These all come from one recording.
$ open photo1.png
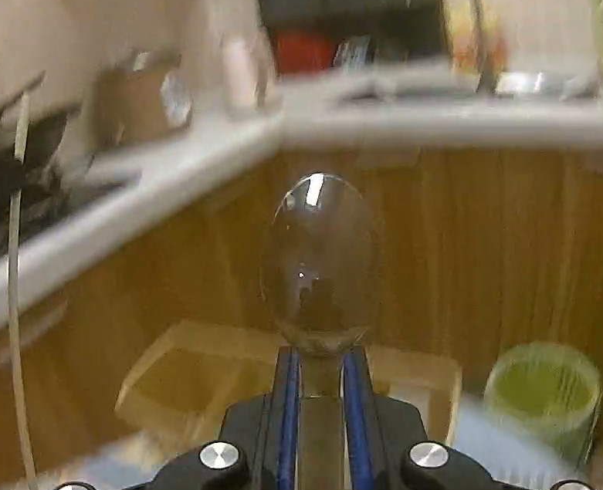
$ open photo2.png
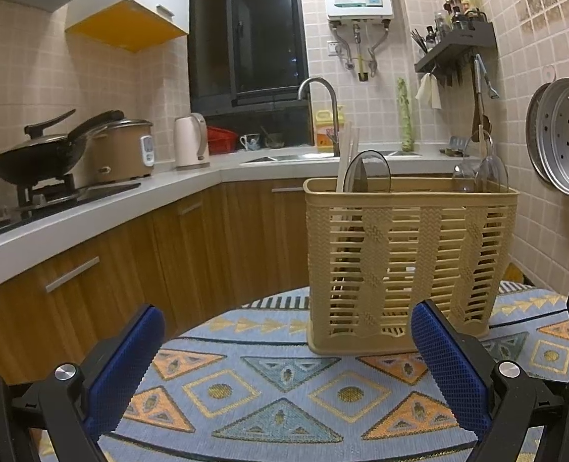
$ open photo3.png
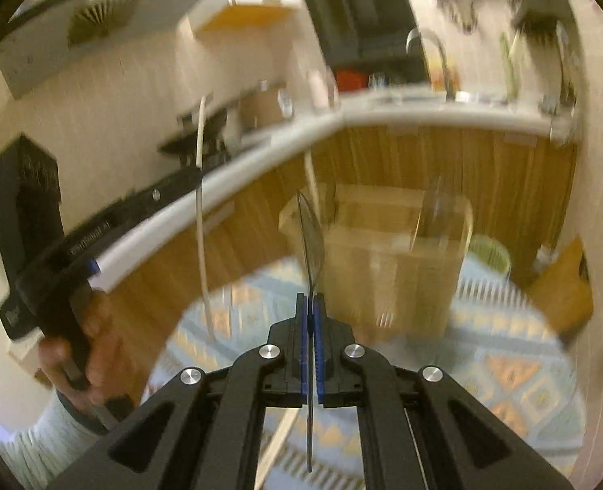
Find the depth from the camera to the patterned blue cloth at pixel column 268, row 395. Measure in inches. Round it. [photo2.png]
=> ~9 inches
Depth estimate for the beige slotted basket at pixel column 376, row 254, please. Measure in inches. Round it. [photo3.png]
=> ~8 inches
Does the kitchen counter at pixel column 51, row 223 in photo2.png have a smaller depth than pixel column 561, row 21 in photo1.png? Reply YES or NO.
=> YES
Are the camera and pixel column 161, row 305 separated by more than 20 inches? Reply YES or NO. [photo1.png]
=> YES
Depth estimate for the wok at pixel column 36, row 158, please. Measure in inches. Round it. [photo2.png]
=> ~22 inches
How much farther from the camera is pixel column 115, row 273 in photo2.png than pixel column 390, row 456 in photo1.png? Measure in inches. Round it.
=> 19 inches
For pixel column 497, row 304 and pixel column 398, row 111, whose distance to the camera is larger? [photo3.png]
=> pixel column 398, row 111
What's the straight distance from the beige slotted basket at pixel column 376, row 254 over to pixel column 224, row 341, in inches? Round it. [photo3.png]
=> ~10 inches
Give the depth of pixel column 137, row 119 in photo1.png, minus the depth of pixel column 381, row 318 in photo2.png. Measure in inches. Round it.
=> 37 inches
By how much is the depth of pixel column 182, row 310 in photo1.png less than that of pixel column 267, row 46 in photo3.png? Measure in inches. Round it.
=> 13 inches
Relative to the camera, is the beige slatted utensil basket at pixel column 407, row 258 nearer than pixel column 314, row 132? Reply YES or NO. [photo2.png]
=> YES
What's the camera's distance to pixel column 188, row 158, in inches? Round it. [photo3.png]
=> ~34 inches
